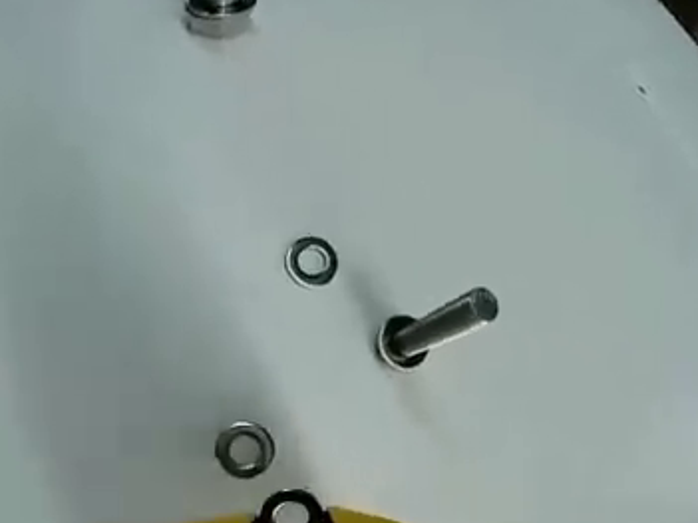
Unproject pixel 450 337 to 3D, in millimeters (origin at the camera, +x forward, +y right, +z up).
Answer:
(115, 29, -20)

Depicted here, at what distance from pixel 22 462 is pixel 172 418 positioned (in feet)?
0.205

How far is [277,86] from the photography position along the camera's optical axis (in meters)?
0.186

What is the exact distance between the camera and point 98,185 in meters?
0.148

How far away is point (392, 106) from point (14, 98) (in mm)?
192

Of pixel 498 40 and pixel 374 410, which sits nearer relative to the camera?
pixel 374 410

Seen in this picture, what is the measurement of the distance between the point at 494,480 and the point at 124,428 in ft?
0.476

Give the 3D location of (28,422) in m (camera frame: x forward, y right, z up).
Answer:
(0.109, -0.113, -0.055)

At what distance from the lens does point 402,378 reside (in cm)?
15.2

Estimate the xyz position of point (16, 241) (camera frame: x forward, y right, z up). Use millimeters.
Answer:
(131, -131, 14)

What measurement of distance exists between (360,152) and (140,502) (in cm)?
16.6

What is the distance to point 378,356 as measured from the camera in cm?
15.3

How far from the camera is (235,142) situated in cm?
16.9

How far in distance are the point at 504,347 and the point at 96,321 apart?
16.3 centimetres

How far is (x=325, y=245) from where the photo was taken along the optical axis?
162 millimetres

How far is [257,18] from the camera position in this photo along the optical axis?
0.203 metres

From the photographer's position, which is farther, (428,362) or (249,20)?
(249,20)

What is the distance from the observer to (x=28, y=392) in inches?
4.46

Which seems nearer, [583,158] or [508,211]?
[508,211]

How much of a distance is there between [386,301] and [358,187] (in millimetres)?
49

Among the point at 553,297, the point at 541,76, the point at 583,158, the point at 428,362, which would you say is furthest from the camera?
the point at 541,76

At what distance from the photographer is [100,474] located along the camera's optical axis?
0.366 feet

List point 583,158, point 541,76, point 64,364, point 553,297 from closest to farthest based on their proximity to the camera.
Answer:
point 64,364 → point 553,297 → point 583,158 → point 541,76
